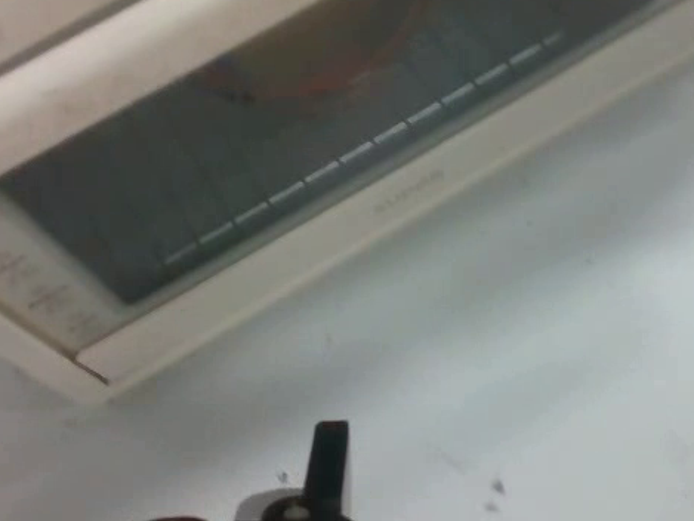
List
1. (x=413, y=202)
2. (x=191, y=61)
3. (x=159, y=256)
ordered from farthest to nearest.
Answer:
(x=413, y=202), (x=159, y=256), (x=191, y=61)

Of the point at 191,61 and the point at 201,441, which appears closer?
the point at 191,61

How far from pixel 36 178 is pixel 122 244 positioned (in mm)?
67

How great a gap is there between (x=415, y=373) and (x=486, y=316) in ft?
0.174

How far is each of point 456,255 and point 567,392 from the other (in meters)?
0.105

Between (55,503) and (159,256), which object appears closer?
(159,256)

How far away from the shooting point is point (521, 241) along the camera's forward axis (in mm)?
525

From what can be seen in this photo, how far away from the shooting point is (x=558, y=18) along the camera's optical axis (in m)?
0.460

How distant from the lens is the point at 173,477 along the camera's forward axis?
50.6 cm

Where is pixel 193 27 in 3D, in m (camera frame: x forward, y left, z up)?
(0.259, 0.043, 0.066)

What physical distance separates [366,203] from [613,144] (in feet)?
0.554

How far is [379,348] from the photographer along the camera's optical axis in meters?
0.514

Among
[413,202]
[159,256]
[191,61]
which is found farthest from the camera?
[413,202]

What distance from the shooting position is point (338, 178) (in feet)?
1.547

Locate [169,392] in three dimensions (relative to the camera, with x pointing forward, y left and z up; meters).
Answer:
(0.528, 0.103, -0.078)

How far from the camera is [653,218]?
515 millimetres

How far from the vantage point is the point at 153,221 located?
42.5 centimetres

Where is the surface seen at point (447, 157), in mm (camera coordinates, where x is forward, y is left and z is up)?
(484, -55, 56)

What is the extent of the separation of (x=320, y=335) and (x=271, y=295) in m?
0.043

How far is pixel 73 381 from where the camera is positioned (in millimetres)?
473

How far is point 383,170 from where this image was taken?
0.470 m

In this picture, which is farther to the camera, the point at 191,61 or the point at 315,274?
the point at 315,274

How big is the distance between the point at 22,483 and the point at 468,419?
0.841 feet
